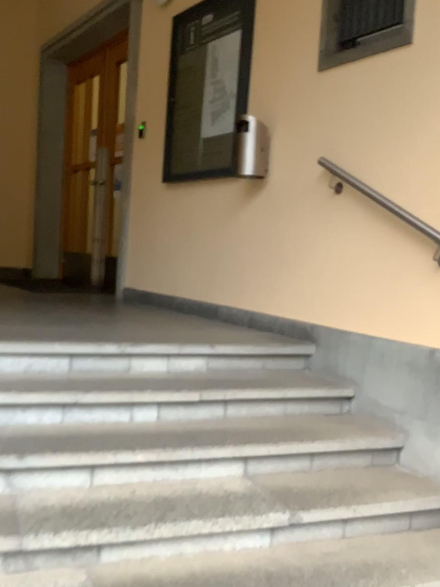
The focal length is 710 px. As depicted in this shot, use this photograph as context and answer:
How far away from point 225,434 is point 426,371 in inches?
33.9

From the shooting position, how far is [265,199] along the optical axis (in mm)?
3994

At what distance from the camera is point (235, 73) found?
170 inches

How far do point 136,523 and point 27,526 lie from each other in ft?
1.14

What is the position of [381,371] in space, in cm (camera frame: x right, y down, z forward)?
(71, 34, 313)

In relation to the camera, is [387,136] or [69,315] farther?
[69,315]

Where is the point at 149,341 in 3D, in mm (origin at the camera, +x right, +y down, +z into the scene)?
(-329, 224, 3292)

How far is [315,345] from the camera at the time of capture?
3.50 meters

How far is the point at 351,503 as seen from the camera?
2582 mm

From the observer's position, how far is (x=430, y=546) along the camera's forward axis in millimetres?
2531

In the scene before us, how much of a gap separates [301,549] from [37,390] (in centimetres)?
121

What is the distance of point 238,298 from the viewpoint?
4.19 meters

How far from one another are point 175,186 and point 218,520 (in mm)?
2892

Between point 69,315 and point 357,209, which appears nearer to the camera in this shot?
point 357,209

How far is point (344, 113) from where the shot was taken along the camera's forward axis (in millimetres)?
3439

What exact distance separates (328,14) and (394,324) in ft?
5.27

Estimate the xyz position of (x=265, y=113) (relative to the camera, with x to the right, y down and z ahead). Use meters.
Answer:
(0.25, -0.99, 3.98)

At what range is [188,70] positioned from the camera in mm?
4720

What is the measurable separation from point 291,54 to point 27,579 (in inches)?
114

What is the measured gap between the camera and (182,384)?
313 cm
